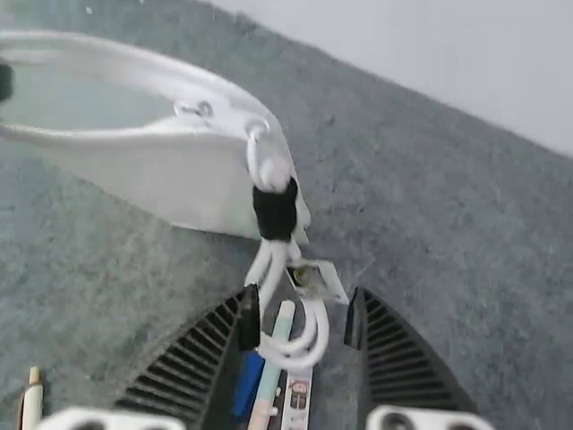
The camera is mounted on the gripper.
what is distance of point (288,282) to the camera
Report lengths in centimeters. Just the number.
31
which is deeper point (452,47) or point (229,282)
point (452,47)
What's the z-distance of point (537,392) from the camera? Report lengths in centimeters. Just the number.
27
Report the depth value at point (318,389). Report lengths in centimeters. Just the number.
27
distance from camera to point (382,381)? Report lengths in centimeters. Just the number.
9
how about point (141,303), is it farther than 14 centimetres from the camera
yep
